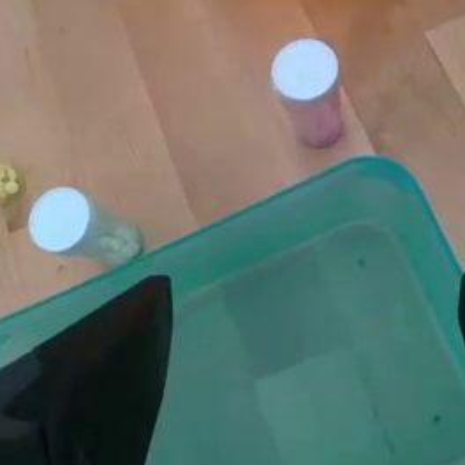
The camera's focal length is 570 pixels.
Input: If the aim is to nudge the small pink bottle near (305, 67) so it ends up further from the white-topped bottle near (74, 229), should the gripper contact the small pink bottle near (305, 67) on its left or right side from the camera's perspective? Format: JSON
Output: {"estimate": "left"}
Input: Is it false that the teal bin near (324, 421) sits left of the photo's centre? Format: JSON
Output: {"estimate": "yes"}
Input: From which side of the photo should a sideways-moving cover start so that the small pink bottle near (305, 67) stays visible longer than the white-topped bottle near (74, 229), left or right? Format: JSON
Output: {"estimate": "left"}
